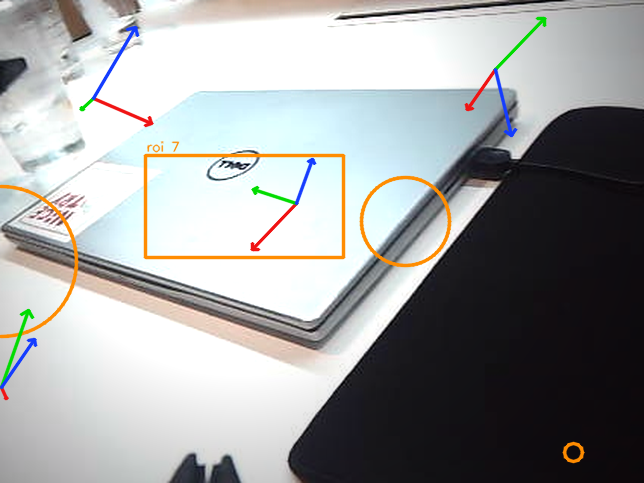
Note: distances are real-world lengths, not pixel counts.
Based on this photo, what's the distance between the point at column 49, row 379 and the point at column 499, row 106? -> around 31.0cm
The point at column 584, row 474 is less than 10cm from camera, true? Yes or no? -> no
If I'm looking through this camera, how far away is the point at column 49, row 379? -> around 37.4cm
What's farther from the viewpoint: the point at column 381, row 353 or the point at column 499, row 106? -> the point at column 499, row 106
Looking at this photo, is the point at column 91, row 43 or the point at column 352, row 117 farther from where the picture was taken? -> the point at column 91, row 43
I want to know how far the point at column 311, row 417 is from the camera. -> around 29.7cm
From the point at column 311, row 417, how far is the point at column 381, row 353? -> around 4.1cm
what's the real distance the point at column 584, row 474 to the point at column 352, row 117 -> around 30.8cm
